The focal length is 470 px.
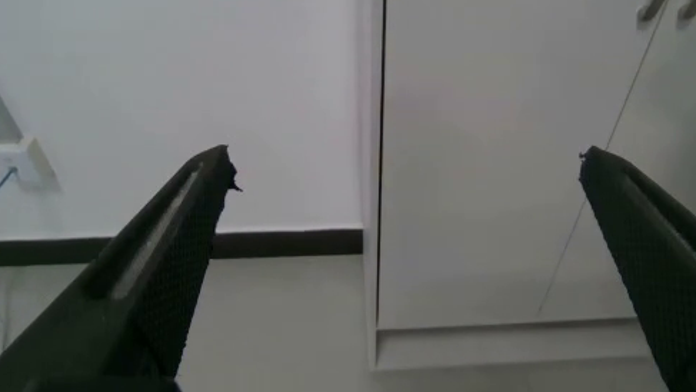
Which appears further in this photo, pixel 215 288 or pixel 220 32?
pixel 215 288

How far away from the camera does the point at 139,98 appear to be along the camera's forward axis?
0.674m

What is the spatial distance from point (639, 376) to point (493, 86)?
618mm

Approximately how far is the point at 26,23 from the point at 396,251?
549 millimetres

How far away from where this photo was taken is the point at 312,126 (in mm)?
711

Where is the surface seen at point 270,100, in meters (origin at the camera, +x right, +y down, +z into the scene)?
(-0.112, -0.138, 0.681)

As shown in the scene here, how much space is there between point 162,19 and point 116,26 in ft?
0.199

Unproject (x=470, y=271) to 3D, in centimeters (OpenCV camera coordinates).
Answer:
(15.3, 9.3, 57.8)

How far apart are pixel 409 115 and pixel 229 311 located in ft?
1.788

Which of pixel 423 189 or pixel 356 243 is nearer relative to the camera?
pixel 423 189

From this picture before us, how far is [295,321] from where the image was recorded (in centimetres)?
80.3

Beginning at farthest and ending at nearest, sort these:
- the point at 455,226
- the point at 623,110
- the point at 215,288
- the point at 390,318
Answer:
the point at 215,288
the point at 390,318
the point at 455,226
the point at 623,110

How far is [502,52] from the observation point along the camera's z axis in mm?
380

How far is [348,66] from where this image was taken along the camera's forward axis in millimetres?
650

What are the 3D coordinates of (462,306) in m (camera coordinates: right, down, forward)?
(0.155, 0.150, 0.633)

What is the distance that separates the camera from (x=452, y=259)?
56.0cm

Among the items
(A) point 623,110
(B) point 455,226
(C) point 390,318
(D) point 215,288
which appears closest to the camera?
(A) point 623,110

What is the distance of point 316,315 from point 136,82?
0.460 m

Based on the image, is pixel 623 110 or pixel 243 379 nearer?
pixel 623 110

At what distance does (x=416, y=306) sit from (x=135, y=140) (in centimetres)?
48.3

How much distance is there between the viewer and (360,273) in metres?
0.855

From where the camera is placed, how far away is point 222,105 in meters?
0.686

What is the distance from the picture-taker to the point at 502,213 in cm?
51.1
